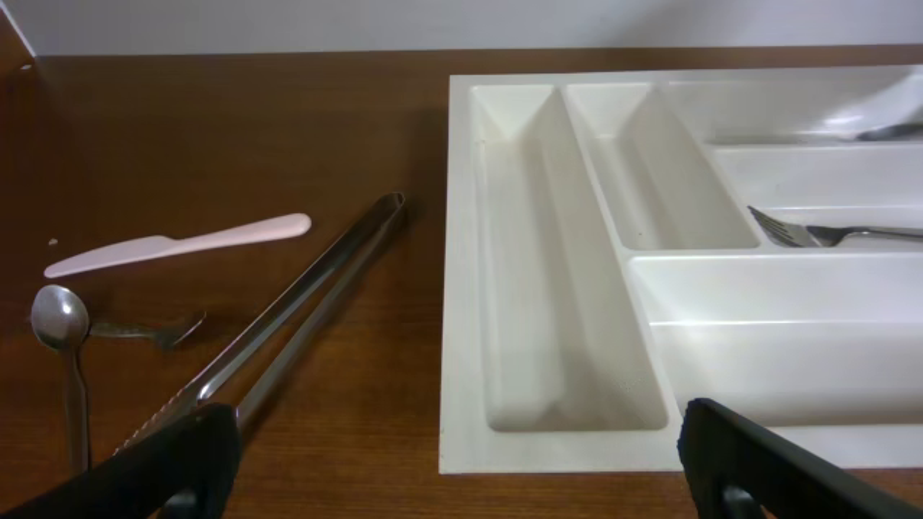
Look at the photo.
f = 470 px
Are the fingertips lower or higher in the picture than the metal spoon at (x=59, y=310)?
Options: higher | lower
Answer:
lower
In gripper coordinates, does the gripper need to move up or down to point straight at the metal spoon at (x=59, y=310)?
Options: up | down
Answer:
down
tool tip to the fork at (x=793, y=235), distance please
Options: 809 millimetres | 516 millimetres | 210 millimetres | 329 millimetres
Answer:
329 millimetres
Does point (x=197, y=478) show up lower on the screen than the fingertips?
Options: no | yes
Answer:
yes
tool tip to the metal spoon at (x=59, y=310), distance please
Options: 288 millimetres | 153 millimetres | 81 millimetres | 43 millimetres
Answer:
288 millimetres
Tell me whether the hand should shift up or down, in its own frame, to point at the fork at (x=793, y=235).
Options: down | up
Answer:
down
